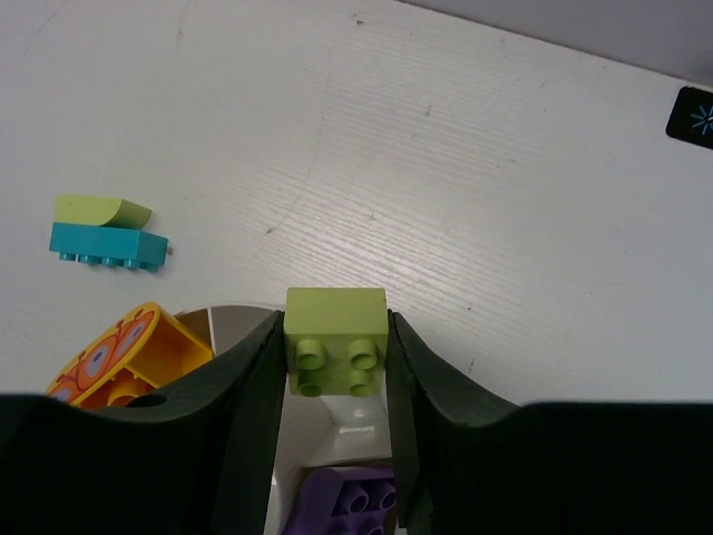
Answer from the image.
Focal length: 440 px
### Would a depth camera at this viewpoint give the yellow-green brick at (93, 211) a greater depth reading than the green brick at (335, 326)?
yes

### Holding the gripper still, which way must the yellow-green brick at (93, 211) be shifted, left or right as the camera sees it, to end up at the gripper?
right

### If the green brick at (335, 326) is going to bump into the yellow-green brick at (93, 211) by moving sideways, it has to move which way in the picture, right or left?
left

